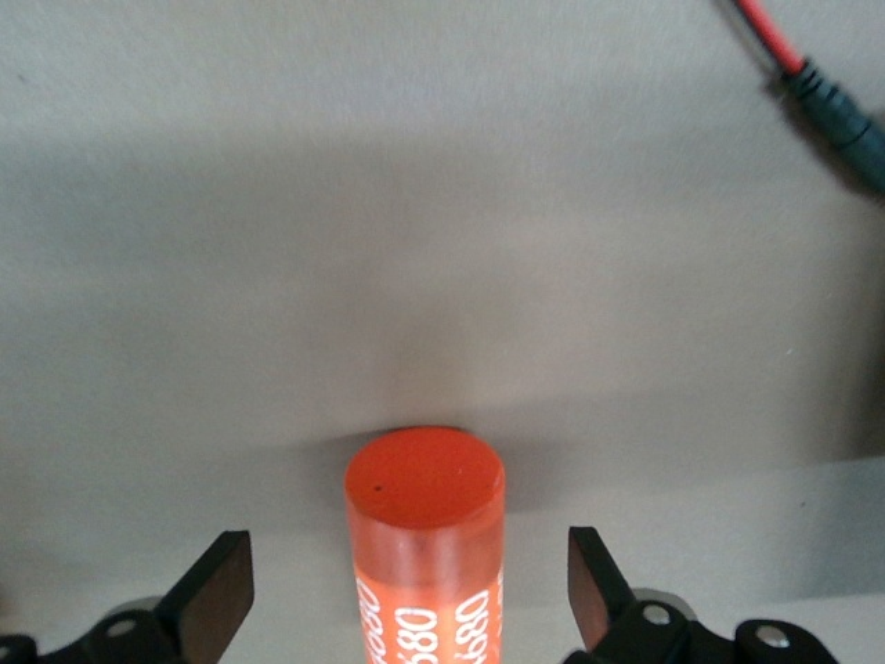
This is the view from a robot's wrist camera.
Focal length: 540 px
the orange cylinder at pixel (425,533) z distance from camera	14.0 centimetres
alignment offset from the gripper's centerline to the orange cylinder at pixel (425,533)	0.5 centimetres right, 1.3 centimetres up
